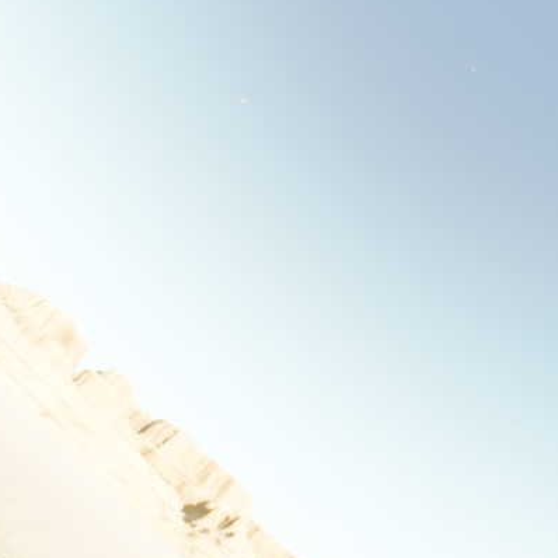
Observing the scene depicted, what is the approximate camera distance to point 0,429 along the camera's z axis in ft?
96.7

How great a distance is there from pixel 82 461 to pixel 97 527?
6013cm

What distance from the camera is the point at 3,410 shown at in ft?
144

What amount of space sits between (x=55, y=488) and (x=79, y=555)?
466 inches

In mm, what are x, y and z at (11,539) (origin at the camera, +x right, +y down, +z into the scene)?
(-6934, 6607, 12219)

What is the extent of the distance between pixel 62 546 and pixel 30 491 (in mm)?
4776

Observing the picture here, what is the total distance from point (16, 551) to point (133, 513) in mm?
72338

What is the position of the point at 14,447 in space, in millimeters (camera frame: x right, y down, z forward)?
(-15815, 9821, 27656)

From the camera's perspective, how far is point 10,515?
46.2ft

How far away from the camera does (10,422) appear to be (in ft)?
128

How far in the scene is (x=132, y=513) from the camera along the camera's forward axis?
2907 inches

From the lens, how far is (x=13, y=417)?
1835 inches

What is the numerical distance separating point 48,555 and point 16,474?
8363 millimetres

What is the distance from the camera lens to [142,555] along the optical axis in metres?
36.1

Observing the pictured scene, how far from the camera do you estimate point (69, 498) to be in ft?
95.0

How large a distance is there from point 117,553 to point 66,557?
40.1 ft

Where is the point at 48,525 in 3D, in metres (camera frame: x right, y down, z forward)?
(-8.52, 8.89, 17.35)

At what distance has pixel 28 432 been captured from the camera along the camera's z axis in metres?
46.2
